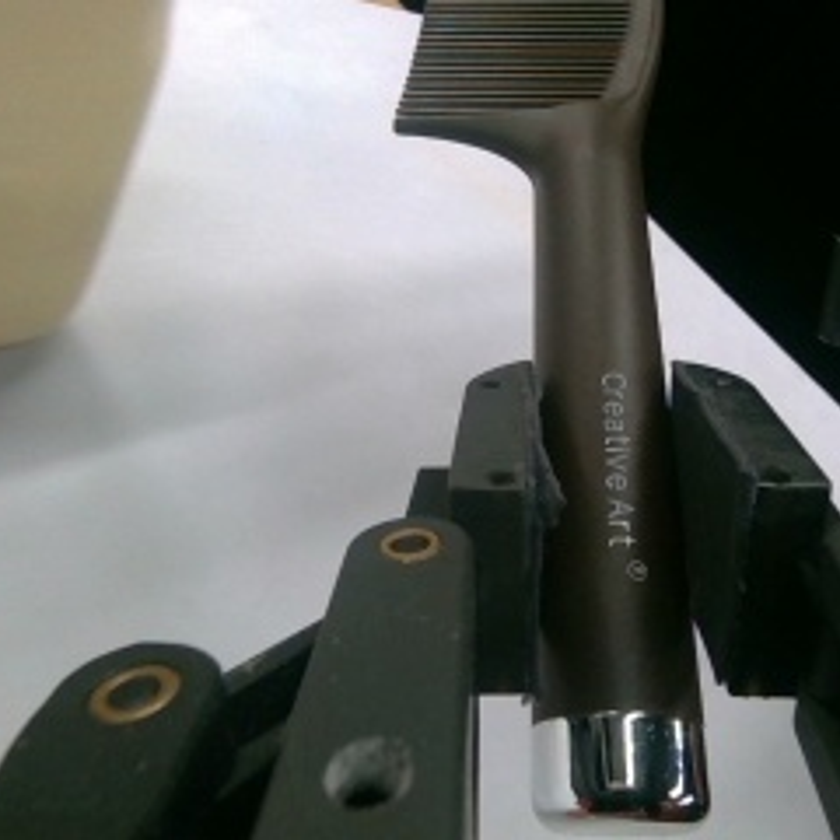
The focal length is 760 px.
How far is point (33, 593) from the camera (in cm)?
14.0
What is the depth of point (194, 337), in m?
0.202
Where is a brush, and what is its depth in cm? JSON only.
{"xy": [533, 68], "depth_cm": 14.4}
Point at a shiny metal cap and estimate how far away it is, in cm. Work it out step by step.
Position in the image: (621, 761)
Opposite edges: (533, 773), (705, 773)
Size in pixels = 705 − 533 = 172 px
Real size ≈ 1.8 cm
Depth = focal length × real size / size in pixels = 760 × 1.8 / 172 = 8.0 cm
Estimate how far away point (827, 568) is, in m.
0.070
